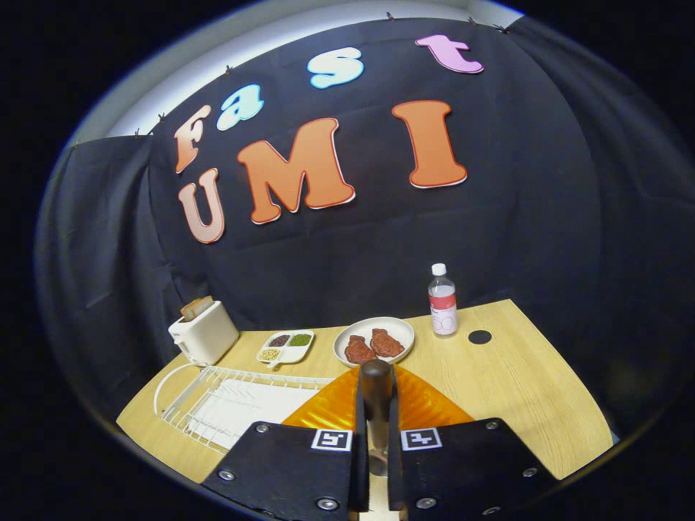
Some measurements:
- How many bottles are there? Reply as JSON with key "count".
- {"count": 1}
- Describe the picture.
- A gripper holds a dark, round-ended object over a wooden table set with food and kitchen items, in front of a black curtain with large colorful letters.
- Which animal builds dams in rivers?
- Beavers build dams in rivers.
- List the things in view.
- A toaster with bread, a divided dish, a plate of brown food, a bottle, a black disc, a wire rack, a table, a gripper, letters and a black curtain.
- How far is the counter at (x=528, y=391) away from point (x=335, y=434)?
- 388 mm.
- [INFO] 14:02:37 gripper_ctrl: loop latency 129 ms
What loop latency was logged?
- 129 ms
